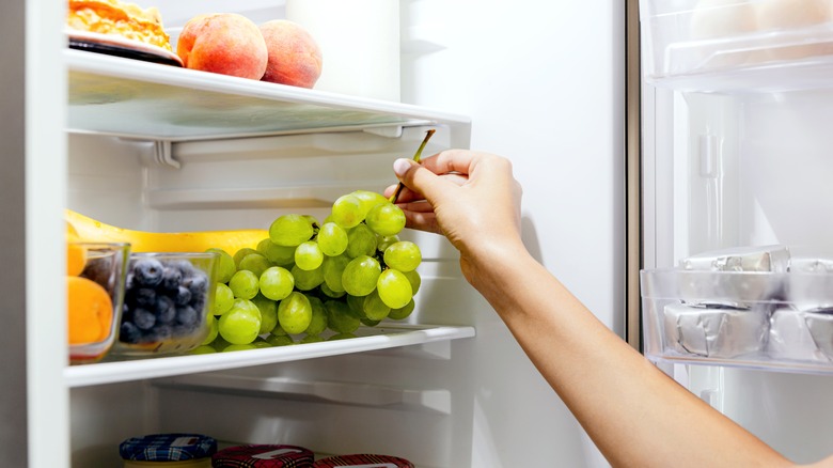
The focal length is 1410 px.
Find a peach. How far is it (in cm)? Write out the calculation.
Position in the image: (223, 45)
Edge pixels: (179, 35), (267, 56)
Size in pixels = √((267 - 179)² + (56 - 35)²) = 90 px
Physical size ≈ 6.4 cm
Distance from the camera = focal length × physical size / size in pixels = 1410 × 6.4 / 90 = 100.3 cm
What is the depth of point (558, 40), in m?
1.129
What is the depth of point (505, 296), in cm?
105.4
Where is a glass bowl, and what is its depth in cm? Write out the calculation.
Position in the image: (94, 297)
Edge pixels: (87, 362), (100, 243)
Size in pixels = √((100 - 87)² + (362 - 243)²) = 120 px
Physical size ≈ 7.5 cm
Distance from the camera = focal length × physical size / size in pixels = 1410 × 7.5 / 120 = 88.1 cm
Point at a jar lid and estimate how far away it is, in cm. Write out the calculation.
Position in the image: (168, 447)
Edge pixels: (119, 449), (216, 446)
Size in pixels = √((216 - 119)² + (449 - 446)²) = 97 px
Physical size ≈ 7.9 cm
Distance from the camera = focal length × physical size / size in pixels = 1410 × 7.9 / 97 = 114.8 cm
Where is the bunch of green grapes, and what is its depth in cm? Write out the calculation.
Position in the image: (317, 278)
Edge pixels: (195, 351), (409, 242)
Size in pixels = √((409 - 195)² + (351 - 242)²) = 240 px
Physical size ≈ 18.1 cm
Distance from the camera = focal length × physical size / size in pixels = 1410 × 18.1 / 240 = 106.3 cm
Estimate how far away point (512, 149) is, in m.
1.153
